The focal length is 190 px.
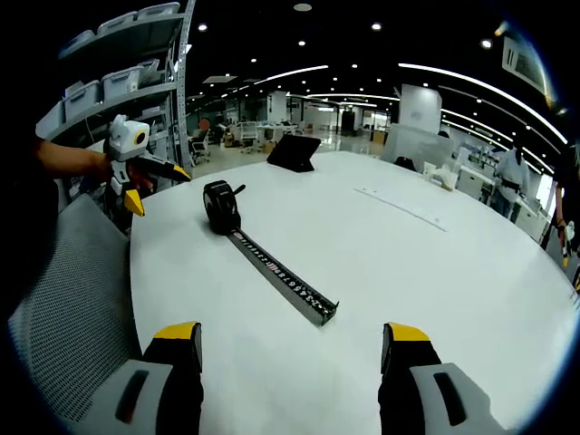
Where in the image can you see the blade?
[280, 274]

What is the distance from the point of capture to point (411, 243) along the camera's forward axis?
0.321 m

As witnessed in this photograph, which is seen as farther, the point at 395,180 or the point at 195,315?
the point at 395,180

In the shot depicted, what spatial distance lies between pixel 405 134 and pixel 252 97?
16.974 feet

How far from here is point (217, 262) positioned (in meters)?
0.268

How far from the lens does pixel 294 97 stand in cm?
454.4

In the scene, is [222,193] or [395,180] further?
[395,180]

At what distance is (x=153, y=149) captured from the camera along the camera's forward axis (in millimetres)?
818

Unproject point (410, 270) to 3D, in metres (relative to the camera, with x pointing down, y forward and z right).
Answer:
(0.063, 0.259, 0.188)

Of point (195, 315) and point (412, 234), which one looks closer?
point (195, 315)

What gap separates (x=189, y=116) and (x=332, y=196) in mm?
5577

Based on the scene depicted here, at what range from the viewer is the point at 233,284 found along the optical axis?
0.236 m

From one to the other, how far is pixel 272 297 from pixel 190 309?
10.3 cm

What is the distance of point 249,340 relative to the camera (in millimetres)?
172

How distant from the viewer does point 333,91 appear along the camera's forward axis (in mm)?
4391

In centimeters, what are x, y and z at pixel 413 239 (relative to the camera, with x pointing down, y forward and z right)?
(1.8, 33.1, 24.5)

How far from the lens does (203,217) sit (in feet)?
1.246

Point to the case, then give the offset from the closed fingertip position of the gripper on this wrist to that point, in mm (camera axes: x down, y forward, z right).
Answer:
[219,205], offset (-104, 180, -124)

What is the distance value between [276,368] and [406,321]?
6.31 inches
